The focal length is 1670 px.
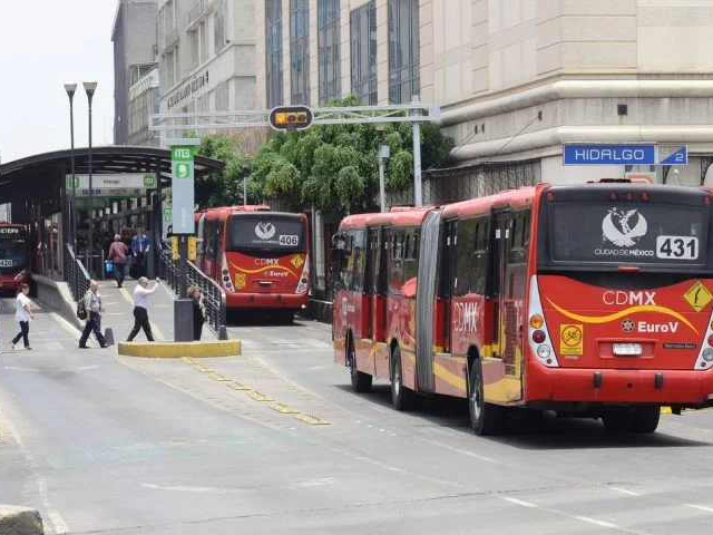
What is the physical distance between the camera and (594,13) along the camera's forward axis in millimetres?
45360

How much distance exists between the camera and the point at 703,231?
20.9 meters

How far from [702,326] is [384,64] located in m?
43.3

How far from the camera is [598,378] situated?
20416mm

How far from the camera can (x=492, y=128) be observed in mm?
51564

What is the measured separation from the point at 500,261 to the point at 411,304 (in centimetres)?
466

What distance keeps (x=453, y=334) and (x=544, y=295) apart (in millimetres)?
3912

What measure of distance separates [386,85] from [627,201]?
42681mm

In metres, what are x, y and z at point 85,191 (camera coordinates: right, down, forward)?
(-9.84, -2.77, 60.57)

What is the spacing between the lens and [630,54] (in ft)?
150

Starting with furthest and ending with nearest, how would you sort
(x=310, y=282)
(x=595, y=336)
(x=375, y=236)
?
(x=310, y=282) → (x=375, y=236) → (x=595, y=336)

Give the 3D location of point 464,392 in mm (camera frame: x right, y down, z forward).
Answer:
(1515, 1766, 23490)

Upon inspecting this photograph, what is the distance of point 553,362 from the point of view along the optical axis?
20452mm

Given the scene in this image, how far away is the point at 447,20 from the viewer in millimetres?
55448

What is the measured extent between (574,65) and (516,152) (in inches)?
173

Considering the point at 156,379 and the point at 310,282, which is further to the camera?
the point at 310,282

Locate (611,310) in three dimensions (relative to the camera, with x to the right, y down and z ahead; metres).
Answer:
(3.15, 0.53, 20.59)

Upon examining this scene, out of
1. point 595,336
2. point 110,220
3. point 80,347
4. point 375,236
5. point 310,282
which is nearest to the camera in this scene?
point 595,336

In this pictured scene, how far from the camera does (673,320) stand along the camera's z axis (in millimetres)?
20690

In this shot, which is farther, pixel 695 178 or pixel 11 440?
pixel 695 178

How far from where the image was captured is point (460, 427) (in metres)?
24.1

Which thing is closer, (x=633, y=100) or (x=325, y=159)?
(x=633, y=100)

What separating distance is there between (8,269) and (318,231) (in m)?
14.5
